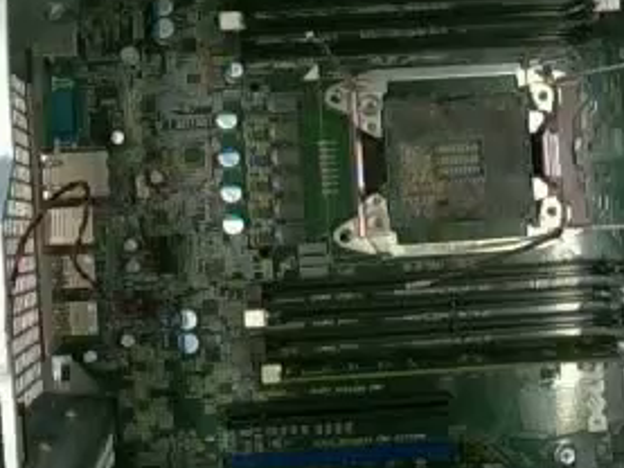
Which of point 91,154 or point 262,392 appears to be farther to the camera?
point 262,392

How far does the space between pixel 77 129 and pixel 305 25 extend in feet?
0.33

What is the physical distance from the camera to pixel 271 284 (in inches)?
14.10

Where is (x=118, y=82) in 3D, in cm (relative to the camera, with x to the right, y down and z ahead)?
(-7.8, -6.1, 35.4)

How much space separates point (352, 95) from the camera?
362mm

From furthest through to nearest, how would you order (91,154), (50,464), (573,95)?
1. (573,95)
2. (91,154)
3. (50,464)

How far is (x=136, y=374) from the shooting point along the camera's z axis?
355 mm

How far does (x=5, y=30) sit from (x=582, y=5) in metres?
0.24

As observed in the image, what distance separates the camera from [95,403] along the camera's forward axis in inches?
13.42

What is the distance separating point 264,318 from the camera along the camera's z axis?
0.34 metres

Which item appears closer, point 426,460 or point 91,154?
point 91,154

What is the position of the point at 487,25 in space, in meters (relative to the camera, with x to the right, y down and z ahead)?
(0.071, -0.085, 0.368)

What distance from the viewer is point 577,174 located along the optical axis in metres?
0.37

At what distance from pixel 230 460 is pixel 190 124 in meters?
0.14

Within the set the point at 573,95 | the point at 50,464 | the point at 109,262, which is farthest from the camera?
the point at 573,95

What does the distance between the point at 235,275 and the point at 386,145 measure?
80mm

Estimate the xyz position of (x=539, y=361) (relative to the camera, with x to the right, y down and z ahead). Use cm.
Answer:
(9.1, 5.1, 37.1)

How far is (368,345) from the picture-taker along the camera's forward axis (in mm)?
364

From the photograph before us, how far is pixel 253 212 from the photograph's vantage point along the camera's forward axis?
359 mm

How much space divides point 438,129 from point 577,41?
6.9 centimetres

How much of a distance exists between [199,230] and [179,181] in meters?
0.02

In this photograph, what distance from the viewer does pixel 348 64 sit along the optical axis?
0.36 m

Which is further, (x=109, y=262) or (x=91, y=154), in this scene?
(x=109, y=262)
